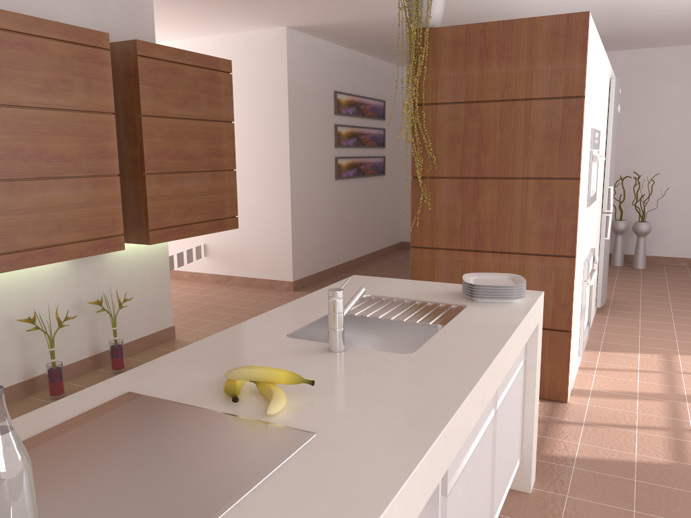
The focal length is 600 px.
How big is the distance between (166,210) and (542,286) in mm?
2293

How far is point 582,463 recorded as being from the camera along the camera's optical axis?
2.59 meters

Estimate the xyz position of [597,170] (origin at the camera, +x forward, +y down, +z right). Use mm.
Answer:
(3945, -585, 1661)

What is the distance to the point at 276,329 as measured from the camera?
6.09 ft

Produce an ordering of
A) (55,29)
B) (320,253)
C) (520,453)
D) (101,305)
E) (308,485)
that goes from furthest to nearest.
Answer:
(320,253) → (101,305) → (55,29) → (520,453) → (308,485)

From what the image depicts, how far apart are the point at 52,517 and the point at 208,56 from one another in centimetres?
361

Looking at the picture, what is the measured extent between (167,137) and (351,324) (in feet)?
7.35

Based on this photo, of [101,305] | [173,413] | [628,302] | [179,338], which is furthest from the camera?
[628,302]

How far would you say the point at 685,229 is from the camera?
6.98m

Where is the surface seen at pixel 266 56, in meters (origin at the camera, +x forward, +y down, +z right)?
(5.65, -1.91, -0.74)

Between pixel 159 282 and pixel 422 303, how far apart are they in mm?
2637

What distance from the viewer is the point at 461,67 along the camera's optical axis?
125 inches

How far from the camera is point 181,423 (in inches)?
47.1

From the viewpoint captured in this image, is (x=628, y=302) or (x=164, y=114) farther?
(x=628, y=302)

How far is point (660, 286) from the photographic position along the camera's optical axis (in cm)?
597

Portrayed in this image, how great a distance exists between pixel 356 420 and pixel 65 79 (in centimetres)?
264

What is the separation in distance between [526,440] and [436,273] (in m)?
1.27

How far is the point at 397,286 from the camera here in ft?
8.03

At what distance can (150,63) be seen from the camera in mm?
3552

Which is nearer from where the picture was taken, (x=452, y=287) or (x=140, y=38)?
(x=452, y=287)

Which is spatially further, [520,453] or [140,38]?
[140,38]

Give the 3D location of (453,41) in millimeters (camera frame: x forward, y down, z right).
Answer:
(3180, -1156, 575)

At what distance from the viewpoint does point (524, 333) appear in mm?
1973
